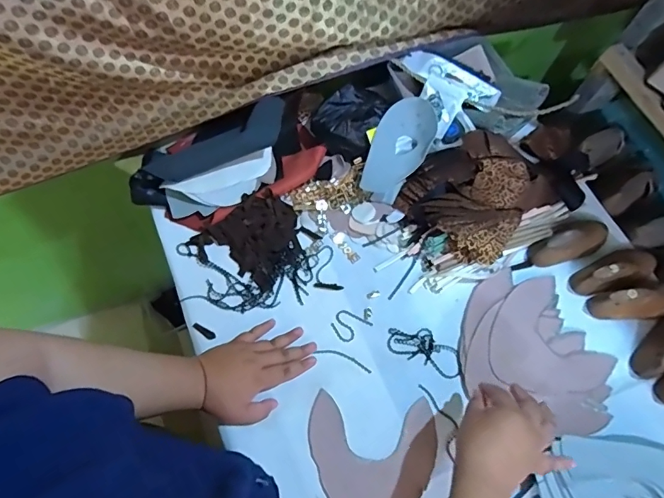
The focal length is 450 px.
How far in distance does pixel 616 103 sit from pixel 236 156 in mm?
855

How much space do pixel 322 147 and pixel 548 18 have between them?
0.588 meters

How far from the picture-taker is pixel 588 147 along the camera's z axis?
33.72 inches

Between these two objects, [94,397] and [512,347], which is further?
[512,347]

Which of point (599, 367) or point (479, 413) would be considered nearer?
point (479, 413)

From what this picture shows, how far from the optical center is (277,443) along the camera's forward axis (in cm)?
58.9

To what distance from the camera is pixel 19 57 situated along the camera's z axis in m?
0.580

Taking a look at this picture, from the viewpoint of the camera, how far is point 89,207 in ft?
3.455

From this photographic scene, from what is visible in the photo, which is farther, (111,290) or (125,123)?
(111,290)

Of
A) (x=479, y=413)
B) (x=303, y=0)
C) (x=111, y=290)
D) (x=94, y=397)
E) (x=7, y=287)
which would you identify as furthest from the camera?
(x=111, y=290)

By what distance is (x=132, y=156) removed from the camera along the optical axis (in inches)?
28.90

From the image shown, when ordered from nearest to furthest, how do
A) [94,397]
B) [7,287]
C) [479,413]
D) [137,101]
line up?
[94,397] < [479,413] < [137,101] < [7,287]

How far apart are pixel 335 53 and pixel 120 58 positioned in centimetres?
34.2

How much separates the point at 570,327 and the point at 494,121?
337 mm

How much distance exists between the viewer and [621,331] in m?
0.698

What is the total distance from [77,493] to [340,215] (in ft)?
1.788

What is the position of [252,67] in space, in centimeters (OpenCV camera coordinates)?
(-13.8, -31.5, 77.6)

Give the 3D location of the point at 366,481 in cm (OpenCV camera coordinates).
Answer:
(4.2, 29.6, 58.0)

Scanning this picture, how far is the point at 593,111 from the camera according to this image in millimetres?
981

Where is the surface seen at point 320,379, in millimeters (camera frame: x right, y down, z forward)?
(-18, 180, 627)

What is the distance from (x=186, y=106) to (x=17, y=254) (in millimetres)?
627

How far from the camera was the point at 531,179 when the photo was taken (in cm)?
70.3

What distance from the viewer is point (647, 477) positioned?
561 mm
